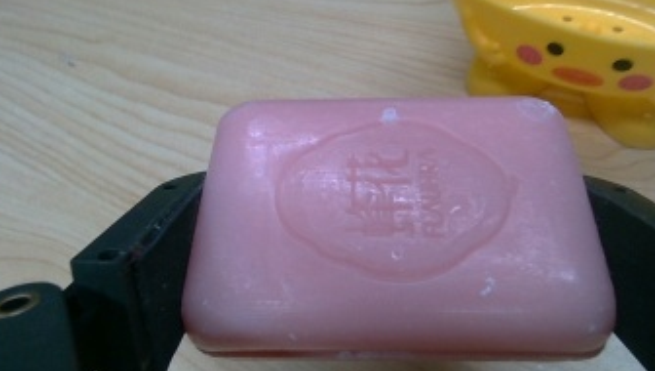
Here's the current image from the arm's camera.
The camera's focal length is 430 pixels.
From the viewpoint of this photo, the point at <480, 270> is 0.069 meters away.
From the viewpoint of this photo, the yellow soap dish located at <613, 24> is 0.184 meters away.
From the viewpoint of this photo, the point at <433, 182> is 0.077 meters away.
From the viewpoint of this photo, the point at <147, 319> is 0.067 meters away.
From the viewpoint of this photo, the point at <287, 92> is 0.214 meters away.
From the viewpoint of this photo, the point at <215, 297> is 0.073 meters away.
